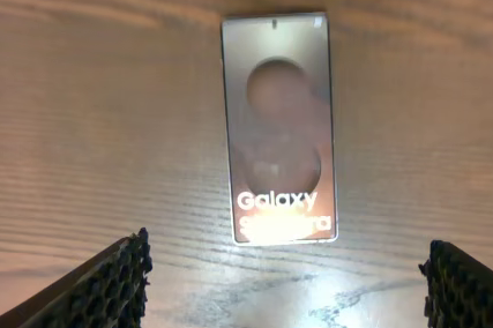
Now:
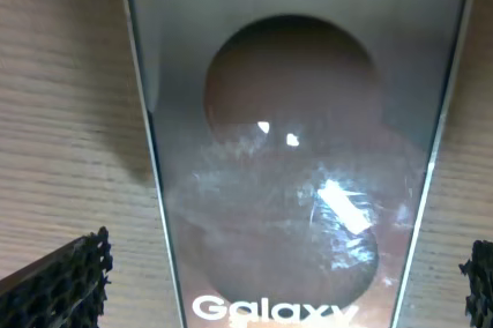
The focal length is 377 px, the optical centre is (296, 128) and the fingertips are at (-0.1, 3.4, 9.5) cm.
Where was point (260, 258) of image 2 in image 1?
[269, 167]
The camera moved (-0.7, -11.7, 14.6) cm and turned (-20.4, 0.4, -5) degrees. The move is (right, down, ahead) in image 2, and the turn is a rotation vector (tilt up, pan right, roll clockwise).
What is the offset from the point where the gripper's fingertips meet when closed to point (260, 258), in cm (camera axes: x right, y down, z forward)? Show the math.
In image 1: (269, 167)
Lens distortion: small
Corrected for the turn = (269, 167) rotated by (20.4, -0.4, 5) degrees = (268, 28)
Parallax in y = 28 - 258 = -230 px
Pixels from centre = 28 - 128 = -100 px
Depth = (focal length · move down - pixels from centre · move ahead) / parallax = (377 · (-11.7) - (-100) · 14.6) / (-230) = (-4410.9 - (-1460)) / (-230) = -2950.9 / (-230) = 12.8 cm
Right of the camera = (x - centre x) · depth / focal length = (260 - 296) · 12.8 / 377 = -1.2 cm
Down from the camera = (y - centre y) · depth / focal length = (258 - 128) · 12.8 / 377 = 4.4 cm
From the fingertips = (right, down, depth) - fingertips = (-1.2, 4.4, 12.8) - (-0.1, 3.4, 9.5) = (-1.1, 1.0, 3.3) cm
Is that point where the fingertips would close? no
